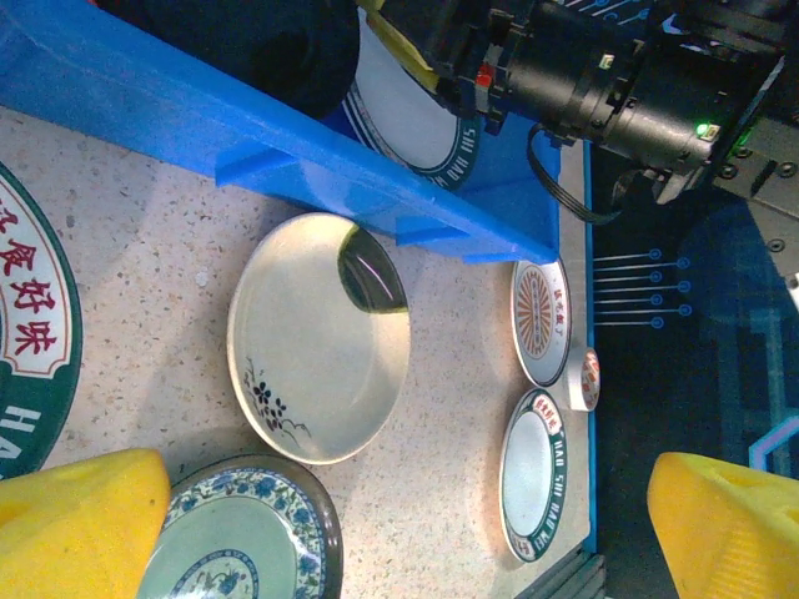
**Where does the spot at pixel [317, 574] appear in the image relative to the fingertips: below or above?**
below

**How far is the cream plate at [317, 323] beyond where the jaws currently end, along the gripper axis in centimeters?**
20.0

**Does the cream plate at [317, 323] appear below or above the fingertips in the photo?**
above

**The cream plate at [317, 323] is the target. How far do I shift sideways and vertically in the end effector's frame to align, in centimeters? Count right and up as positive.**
[-5.7, -8.2]

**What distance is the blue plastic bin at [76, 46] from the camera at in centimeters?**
12.5

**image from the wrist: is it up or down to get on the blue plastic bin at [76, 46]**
up

